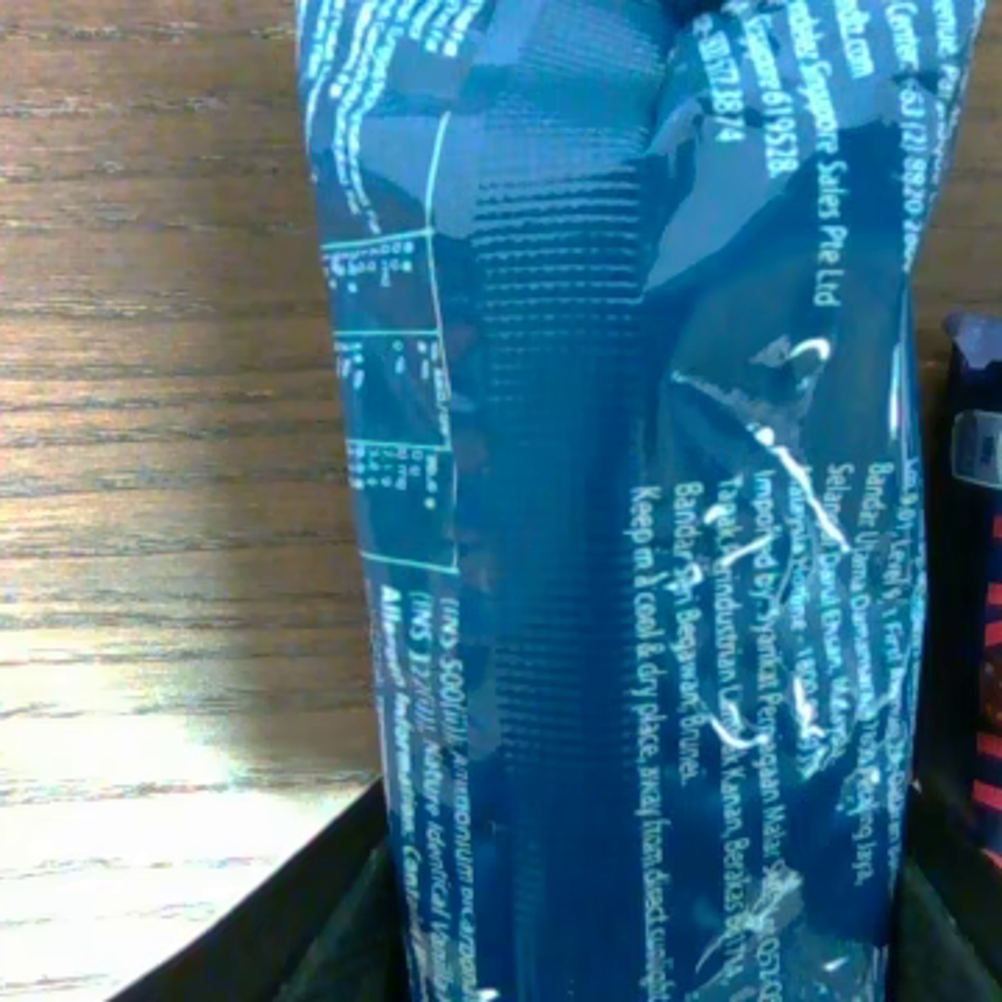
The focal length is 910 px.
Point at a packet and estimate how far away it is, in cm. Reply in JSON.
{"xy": [624, 179], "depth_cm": 5.6}
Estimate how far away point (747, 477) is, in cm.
6.1
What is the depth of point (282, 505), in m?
0.096
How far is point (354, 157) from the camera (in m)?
0.061
